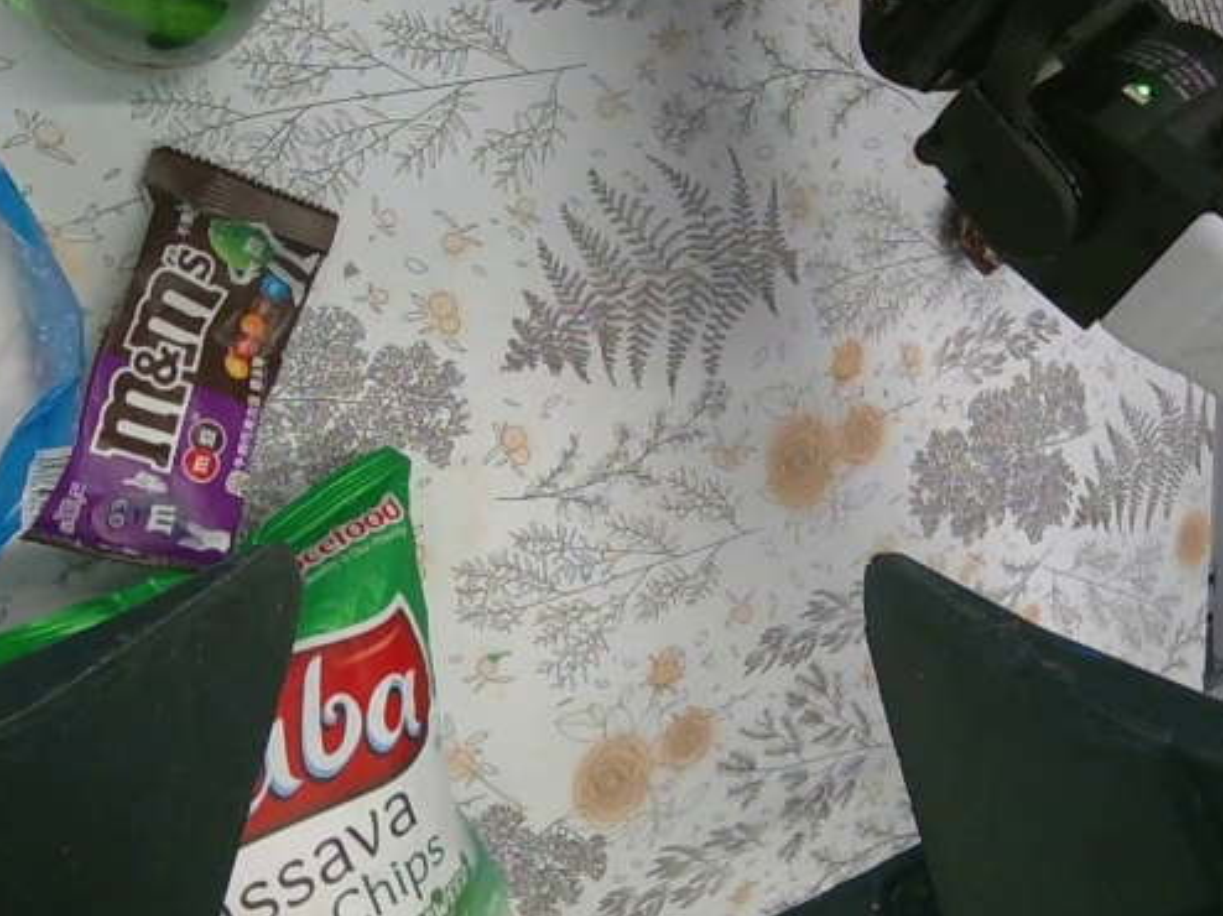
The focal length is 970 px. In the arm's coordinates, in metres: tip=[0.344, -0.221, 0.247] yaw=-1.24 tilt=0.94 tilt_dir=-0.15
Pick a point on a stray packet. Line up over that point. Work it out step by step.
Stray packet: pixel (152, 481)
Going straight down, the gripper lands at: (259, 465)
Error right in the image ≈ -0.034 m
Error up in the image ≈ -0.003 m
Image right, in the arm's axes = (cos(yaw), sin(yaw)) = (cos(-1.24), sin(-1.24)) = (0.325, -0.946)
Image up, in the arm's axes = (-sin(yaw), cos(yaw)) = (0.946, 0.325)
Move = error right × image right + error up × image up = -0.034 × (0.325, -0.946) + (-0.003) × (0.946, 0.325) = (-0.014, 0.031) m
New position = tip + move = (0.344, -0.221) + (-0.014, 0.031) = (0.330, -0.190) m
Length of the move = √((-0.014)² + 0.031²) = 0.034 m
Already lined up (within 0.02 m)? 0.034 ≥ 0.02, so no
